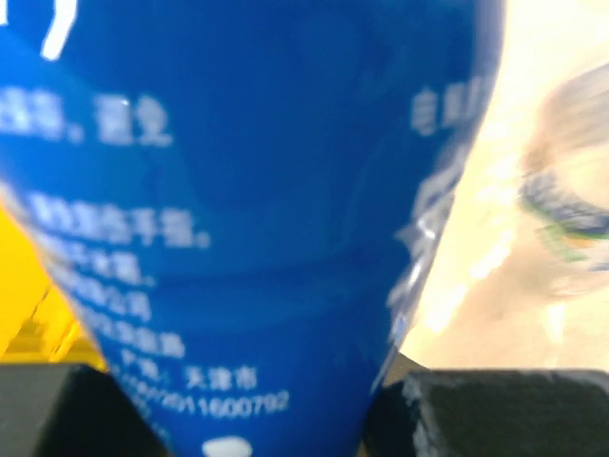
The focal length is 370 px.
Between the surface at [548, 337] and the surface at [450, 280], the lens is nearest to the surface at [548, 337].
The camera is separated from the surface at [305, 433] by 60 mm.
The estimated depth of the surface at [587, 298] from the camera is 229 mm.
